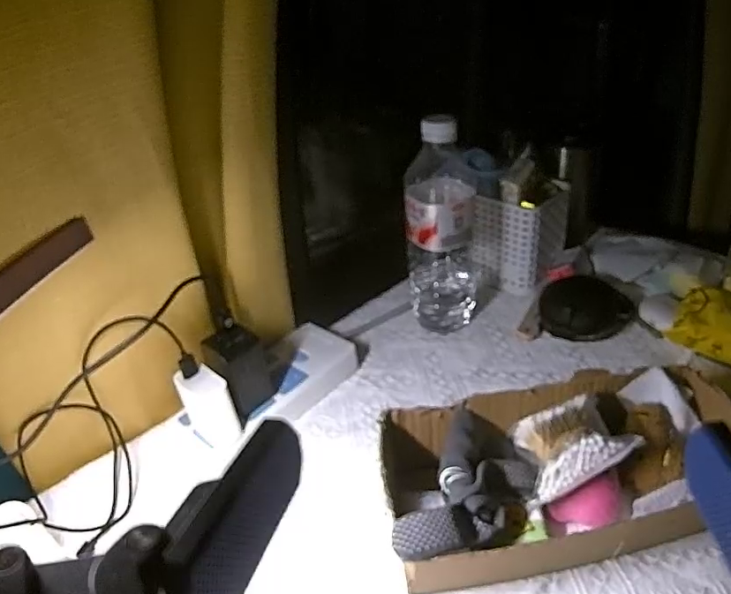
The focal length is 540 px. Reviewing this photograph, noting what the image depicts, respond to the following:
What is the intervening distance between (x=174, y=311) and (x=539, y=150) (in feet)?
1.55

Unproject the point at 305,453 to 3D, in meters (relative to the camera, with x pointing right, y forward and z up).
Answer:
(-0.054, 0.443, -0.130)

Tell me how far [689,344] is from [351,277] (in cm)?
40.6

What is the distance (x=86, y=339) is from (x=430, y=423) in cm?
26.7

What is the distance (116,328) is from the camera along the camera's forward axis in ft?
1.26

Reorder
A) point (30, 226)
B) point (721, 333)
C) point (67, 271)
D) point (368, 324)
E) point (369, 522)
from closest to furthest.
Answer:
point (30, 226), point (67, 271), point (369, 522), point (721, 333), point (368, 324)

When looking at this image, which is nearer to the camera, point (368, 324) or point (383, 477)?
point (383, 477)

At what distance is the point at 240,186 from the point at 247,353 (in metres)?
0.13

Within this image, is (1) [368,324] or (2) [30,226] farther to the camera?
(1) [368,324]

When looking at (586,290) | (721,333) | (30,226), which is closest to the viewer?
(30,226)

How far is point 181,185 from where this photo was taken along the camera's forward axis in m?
0.38

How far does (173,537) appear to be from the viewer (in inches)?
3.19

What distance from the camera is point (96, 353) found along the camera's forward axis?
1.252ft

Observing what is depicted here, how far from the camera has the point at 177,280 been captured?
1.315 ft

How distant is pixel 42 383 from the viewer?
361 millimetres

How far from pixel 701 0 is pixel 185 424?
3.144 feet

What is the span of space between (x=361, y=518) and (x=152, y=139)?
304 millimetres

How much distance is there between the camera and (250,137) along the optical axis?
0.38 m

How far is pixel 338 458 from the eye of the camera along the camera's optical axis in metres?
0.43

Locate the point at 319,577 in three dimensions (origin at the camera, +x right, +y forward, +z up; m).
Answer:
(-0.041, 0.342, -0.193)

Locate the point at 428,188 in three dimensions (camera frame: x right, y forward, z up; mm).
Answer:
(56, 488, 100)

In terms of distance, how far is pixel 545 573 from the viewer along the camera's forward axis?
1.046 ft

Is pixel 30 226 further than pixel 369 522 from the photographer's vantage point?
No
